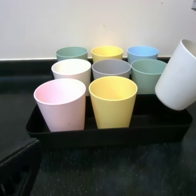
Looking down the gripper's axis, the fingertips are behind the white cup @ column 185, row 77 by 0.146 metres.
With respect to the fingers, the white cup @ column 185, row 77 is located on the right.
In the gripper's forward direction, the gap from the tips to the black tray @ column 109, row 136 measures 0.150 metres.
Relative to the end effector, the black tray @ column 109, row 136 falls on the left.
